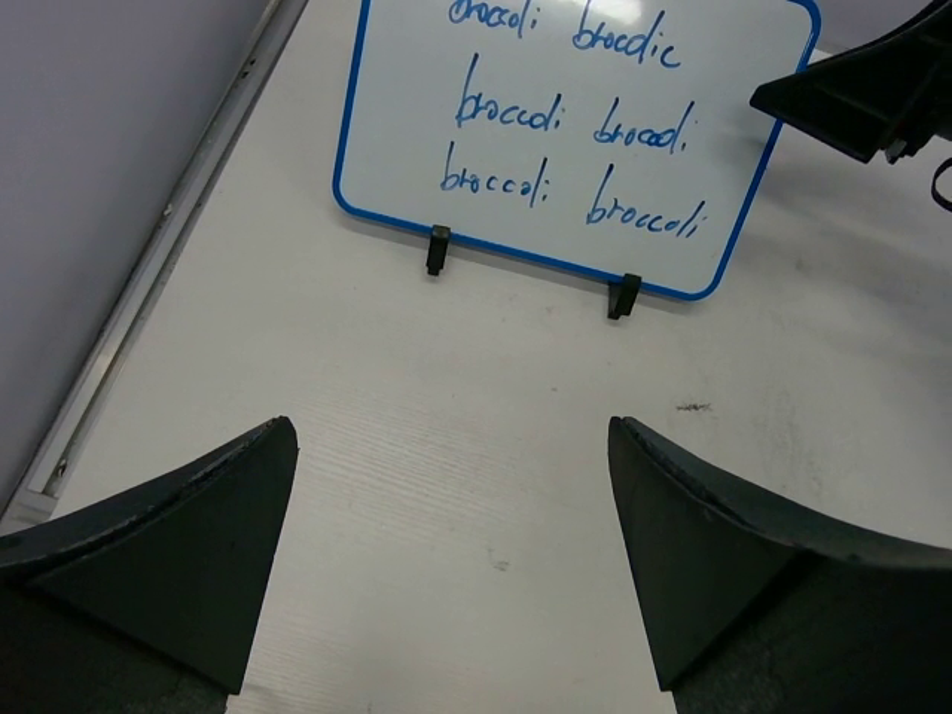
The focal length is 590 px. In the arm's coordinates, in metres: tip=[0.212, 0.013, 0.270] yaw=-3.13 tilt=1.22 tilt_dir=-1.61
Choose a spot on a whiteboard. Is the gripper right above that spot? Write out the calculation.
Whiteboard: pixel (583, 137)
Where the gripper would land: (413, 515)
Gap right in the picture ≈ 0.107 m
Gap up in the picture ≈ 0.256 m
Picture right, in the arm's axes = (cos(yaw), sin(yaw)) = (cos(-3.13), sin(-3.13)) = (-1.000, -0.012)
Picture up, in the arm's axes = (-sin(yaw), cos(yaw)) = (0.012, -1.000)
Move = gap right × picture right + gap up × picture up = 0.107 × (-1.000, -0.012) + 0.256 × (0.012, -1.000) = (-0.104, -0.257) m
Target = tip + move = (0.212, 0.013) + (-0.104, -0.257) = (0.108, -0.244) m
Distance to move = √((-0.104)² + (-0.257)²) = 0.277 m
Lined up (within 0.02 m)? 0.277 ≥ 0.02, so no
